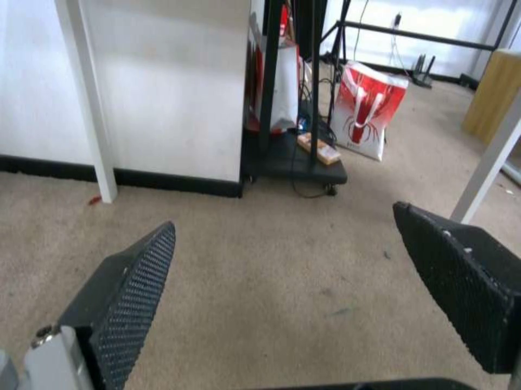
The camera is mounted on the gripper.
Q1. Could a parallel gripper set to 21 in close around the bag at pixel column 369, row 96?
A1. Yes.

